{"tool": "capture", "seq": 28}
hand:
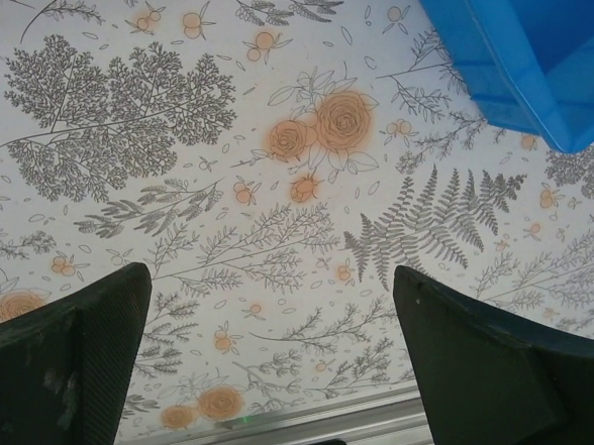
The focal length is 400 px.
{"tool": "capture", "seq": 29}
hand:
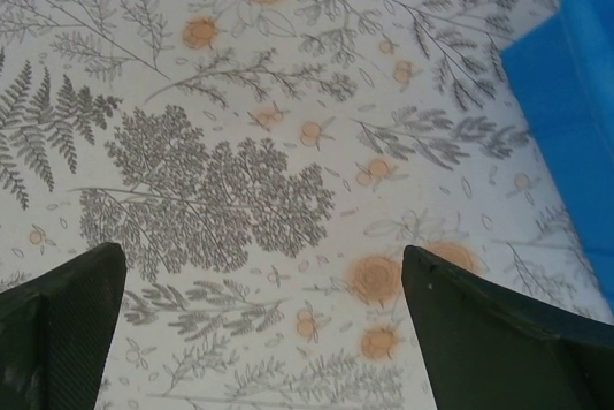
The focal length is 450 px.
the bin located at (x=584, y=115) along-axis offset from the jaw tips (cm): 9.5
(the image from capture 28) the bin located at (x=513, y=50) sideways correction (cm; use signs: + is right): +12.5
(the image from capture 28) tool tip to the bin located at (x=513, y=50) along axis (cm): 11.9
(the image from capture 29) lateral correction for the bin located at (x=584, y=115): right
